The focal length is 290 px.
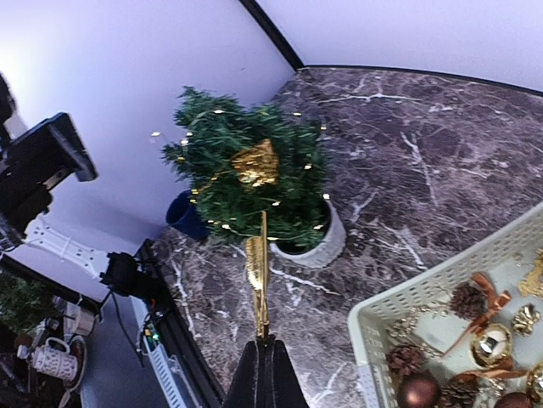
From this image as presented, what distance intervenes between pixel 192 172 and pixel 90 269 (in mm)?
410

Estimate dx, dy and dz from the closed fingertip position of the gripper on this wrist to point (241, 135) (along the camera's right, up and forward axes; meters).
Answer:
(-0.020, 0.114, 0.163)

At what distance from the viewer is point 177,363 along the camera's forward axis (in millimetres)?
488

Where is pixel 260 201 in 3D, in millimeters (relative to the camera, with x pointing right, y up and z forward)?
(-4, 3, 283)

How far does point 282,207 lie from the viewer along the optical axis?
294 millimetres

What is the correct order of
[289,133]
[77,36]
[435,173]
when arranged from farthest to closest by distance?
[77,36] → [435,173] → [289,133]

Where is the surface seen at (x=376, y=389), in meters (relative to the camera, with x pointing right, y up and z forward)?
(0.107, -0.175, 0.223)

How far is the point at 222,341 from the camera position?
462 millimetres

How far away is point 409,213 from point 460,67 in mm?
344

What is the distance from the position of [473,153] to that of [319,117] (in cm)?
35.5

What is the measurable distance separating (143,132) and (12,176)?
1.850 feet

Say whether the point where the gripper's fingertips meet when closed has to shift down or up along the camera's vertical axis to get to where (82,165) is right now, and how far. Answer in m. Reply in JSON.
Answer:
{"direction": "up", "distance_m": 0.082}

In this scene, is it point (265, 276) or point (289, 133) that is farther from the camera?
point (289, 133)

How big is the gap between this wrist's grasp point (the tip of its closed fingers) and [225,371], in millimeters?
404

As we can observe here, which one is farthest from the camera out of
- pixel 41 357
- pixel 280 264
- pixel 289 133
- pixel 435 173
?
pixel 41 357

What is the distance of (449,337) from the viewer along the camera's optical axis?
265 millimetres

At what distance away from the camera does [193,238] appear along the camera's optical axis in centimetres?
64.7

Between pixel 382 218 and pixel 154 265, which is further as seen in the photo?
pixel 154 265

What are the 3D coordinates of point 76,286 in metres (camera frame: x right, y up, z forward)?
(-0.578, -0.253, 0.747)

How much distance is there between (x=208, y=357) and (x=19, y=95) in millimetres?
737

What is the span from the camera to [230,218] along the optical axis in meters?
0.281

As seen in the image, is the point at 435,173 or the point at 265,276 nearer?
the point at 265,276

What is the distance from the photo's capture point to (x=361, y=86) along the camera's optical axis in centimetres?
60.5

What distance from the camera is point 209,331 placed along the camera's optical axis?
1.614 feet

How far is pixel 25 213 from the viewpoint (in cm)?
20.1

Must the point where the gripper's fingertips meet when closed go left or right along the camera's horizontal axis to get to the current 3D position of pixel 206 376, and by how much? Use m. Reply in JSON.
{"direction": "left", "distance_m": 0.099}

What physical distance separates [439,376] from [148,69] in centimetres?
84.7
